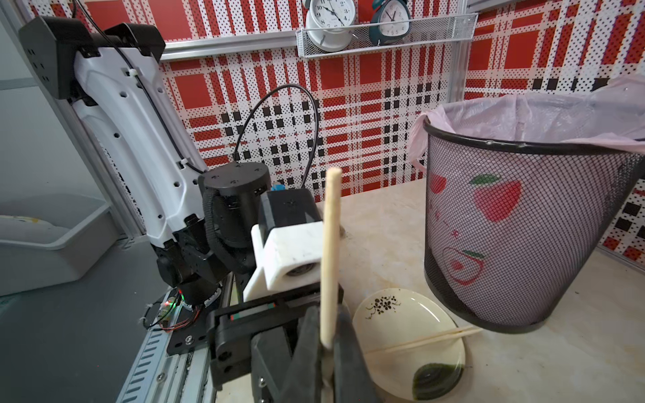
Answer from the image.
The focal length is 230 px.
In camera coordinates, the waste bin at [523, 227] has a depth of 25 cm.
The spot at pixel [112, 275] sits 52 cm from the camera.
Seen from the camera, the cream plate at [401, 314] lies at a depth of 37 cm.
